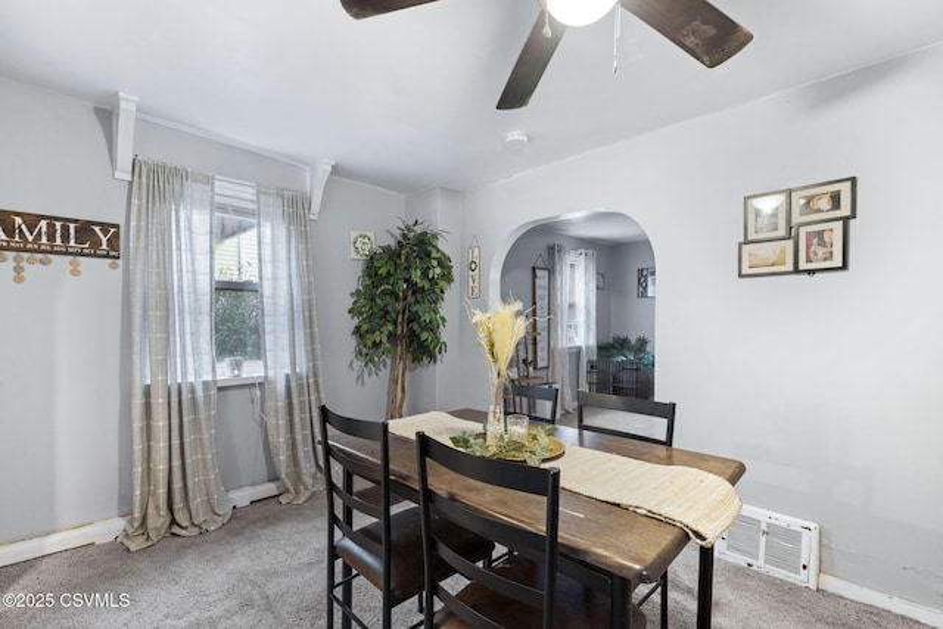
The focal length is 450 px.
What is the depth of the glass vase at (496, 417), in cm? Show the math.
Opposite edges: (495, 377), (495, 447)
Real size: about 26.5 cm
Apparent size = 447 - 377 = 70 px
Distance from the camera = focal length * real size / apparent size = 450 * 26.5 / 70 = 170.4 cm
